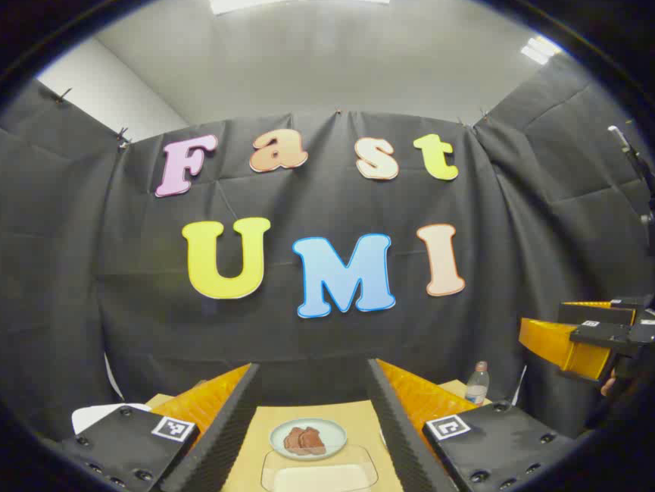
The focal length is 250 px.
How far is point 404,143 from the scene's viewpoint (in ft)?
3.222

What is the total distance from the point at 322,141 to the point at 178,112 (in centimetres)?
279.1

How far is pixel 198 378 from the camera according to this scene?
2.444ft

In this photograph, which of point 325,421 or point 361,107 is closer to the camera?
point 325,421

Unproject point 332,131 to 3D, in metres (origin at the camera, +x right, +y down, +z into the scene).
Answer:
(0.028, -0.588, 0.979)

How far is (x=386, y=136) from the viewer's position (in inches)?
38.85

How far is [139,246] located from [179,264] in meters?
0.243

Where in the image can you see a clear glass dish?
[319,480]

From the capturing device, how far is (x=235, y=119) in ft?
3.225

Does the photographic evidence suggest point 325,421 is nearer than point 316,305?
Yes

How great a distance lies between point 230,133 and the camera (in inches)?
38.19

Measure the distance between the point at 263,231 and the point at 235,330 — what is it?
44.1 centimetres

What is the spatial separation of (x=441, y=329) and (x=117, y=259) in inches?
55.17

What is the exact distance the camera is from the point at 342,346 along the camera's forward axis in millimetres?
824

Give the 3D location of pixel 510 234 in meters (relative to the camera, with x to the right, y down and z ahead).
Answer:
(0.695, -0.061, 0.719)

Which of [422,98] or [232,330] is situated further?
[422,98]

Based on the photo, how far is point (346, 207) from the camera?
920 mm

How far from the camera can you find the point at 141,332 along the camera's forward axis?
0.733 metres

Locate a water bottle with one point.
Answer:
(478, 383)
